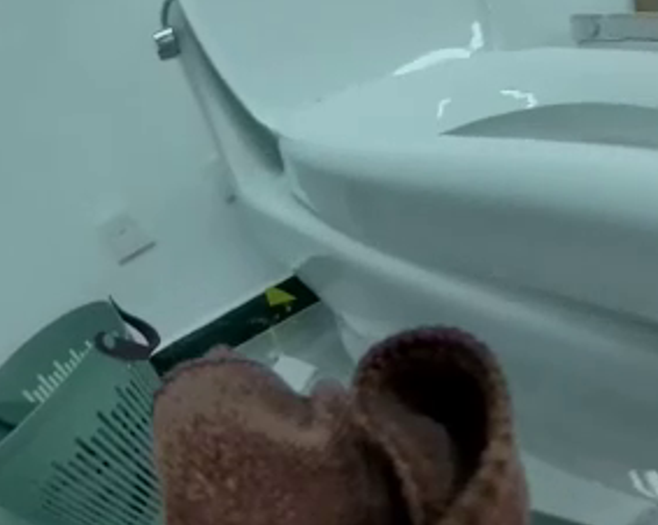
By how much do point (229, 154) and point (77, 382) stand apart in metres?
0.313

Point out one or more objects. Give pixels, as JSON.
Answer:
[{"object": "bunched brown cloth", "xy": [345, 507]}]

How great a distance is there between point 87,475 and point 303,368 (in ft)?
1.404

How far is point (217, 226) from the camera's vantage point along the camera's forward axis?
743 mm

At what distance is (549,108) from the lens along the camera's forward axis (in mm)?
277

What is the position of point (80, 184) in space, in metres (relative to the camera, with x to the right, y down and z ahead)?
(-0.483, -0.162, 0.624)

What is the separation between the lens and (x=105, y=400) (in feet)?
1.269

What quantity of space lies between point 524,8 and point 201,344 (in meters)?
1.235

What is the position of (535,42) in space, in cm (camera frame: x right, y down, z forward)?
(57.1, -66.0, 85.0)

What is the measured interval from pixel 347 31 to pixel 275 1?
80 mm

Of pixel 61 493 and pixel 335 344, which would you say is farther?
pixel 335 344

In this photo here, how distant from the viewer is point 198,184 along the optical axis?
705 mm

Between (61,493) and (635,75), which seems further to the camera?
(61,493)

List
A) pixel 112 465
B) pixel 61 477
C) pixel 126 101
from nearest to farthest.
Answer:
pixel 61 477
pixel 112 465
pixel 126 101

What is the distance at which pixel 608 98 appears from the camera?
0.788ft

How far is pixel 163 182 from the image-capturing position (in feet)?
2.233

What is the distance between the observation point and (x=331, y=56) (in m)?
0.350

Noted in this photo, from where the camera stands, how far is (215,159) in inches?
27.54
